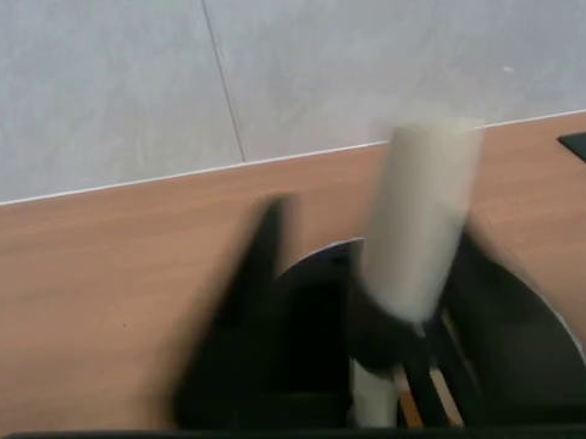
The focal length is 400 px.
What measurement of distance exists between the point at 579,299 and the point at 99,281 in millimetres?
531

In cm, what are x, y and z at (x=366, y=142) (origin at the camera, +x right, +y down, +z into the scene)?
(13.7, -14.2, 71.9)

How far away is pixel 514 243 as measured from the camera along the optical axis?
1.501 ft

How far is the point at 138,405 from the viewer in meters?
0.375

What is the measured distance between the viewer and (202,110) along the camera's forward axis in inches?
25.92

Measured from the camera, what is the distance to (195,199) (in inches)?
24.71

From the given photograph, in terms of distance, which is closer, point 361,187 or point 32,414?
point 32,414

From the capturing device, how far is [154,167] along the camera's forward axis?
0.712m

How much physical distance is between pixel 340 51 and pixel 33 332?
1.796 ft

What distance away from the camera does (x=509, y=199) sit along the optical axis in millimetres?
522

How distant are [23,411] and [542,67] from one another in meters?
0.868

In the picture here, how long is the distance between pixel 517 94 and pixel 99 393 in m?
0.776

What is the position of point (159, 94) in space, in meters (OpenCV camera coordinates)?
(-0.204, -0.194, 0.635)

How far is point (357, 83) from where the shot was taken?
2.126 ft

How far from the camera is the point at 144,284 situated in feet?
1.626

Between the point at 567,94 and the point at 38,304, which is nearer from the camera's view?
the point at 38,304

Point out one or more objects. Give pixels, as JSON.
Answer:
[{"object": "blurred cream handle", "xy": [420, 183]}]
